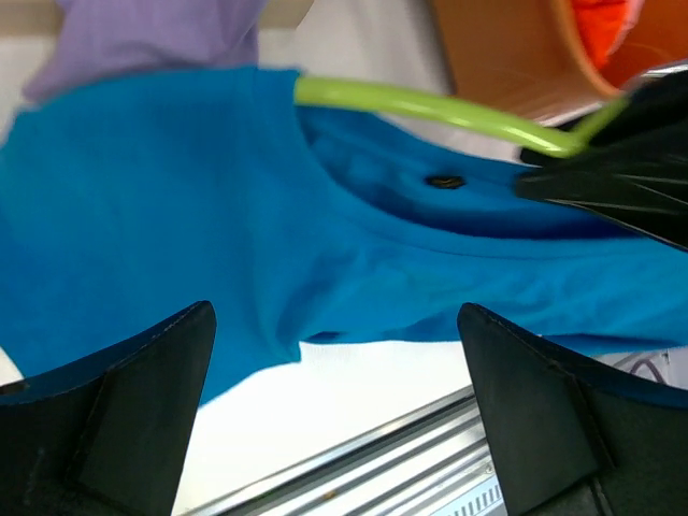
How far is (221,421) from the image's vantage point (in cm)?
36.0

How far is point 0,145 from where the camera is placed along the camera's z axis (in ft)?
0.922

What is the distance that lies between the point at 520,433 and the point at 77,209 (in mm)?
305

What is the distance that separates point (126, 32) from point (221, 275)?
0.592 feet

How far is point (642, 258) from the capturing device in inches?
8.77

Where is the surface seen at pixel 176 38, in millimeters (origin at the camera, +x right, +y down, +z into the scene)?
(-120, -159, 295)

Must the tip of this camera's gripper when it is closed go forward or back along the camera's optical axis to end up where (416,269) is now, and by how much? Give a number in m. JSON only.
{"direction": "forward", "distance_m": 0.094}

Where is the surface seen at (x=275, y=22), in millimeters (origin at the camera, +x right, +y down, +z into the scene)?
(-64, -219, 380)

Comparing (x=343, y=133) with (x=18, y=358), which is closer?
(x=343, y=133)

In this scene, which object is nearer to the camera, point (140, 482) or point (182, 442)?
point (140, 482)

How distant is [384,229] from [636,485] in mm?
163

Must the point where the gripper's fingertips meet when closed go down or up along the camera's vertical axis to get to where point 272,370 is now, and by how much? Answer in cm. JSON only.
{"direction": "down", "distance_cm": 8.0}

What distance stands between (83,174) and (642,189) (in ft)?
1.031

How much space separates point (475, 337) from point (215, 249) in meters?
0.233

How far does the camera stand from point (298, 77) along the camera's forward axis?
0.145 m

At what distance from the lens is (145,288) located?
1.031 feet

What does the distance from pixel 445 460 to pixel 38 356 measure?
1.342ft

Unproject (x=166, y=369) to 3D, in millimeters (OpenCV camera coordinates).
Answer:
(-47, 28, 108)

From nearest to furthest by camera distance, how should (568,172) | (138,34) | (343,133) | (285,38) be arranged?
(568,172), (343,133), (138,34), (285,38)

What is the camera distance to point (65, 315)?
0.304 m

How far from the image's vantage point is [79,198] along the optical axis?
0.937ft

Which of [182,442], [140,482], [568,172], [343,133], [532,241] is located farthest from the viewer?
[532,241]

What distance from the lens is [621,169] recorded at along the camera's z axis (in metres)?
0.146

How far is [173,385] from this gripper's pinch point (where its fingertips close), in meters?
0.059

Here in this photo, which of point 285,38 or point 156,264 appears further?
point 285,38

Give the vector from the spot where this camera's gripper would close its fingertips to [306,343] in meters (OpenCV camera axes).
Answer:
(-0.035, 0.058, 0.249)

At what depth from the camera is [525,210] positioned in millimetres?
211
